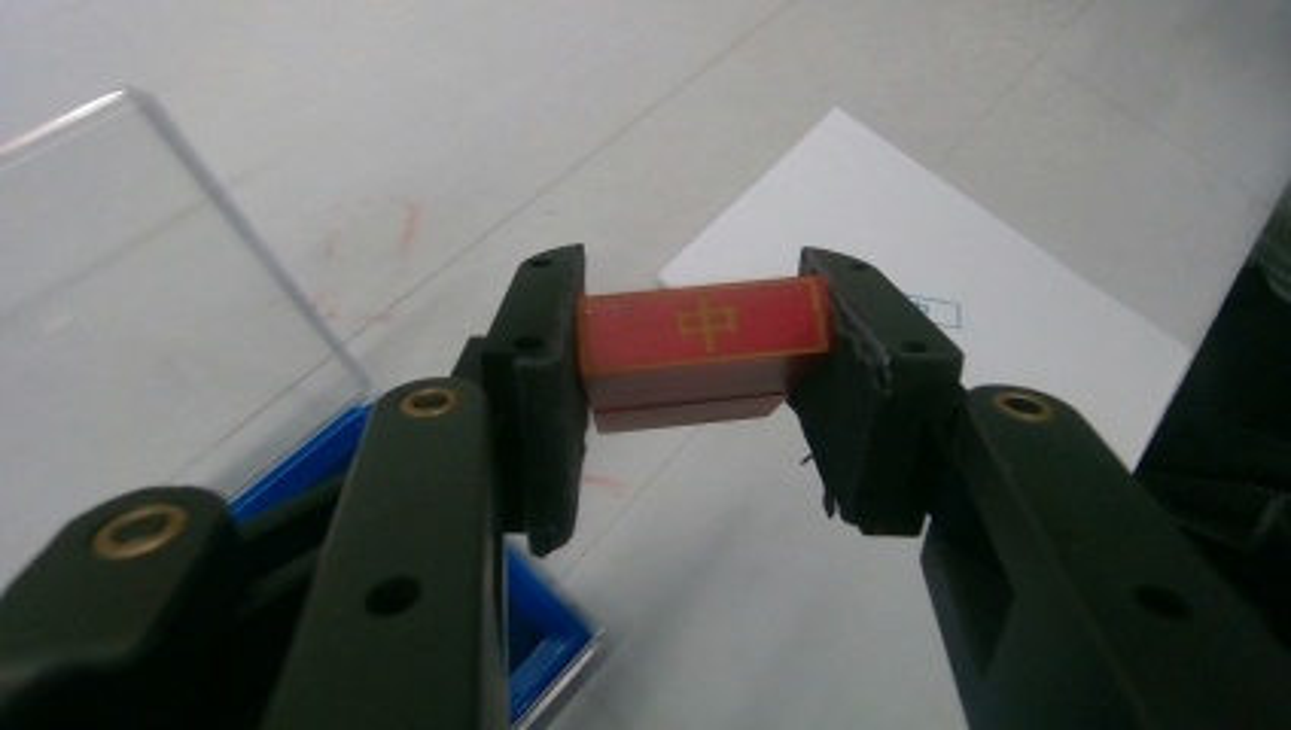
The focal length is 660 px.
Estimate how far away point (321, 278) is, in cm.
19.9
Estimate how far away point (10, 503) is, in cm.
16.3
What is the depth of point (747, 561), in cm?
17.9
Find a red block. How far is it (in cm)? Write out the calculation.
Location: (695, 354)
Endpoints: (583, 365), (829, 343)
Span in the image = √((829 − 583)² + (365 − 343)²) = 247 px
Real span ≈ 3.5 cm
Distance from the camera = focal length × real span ÷ span in the image = 660 × 3.5 ÷ 247 = 9.4 cm
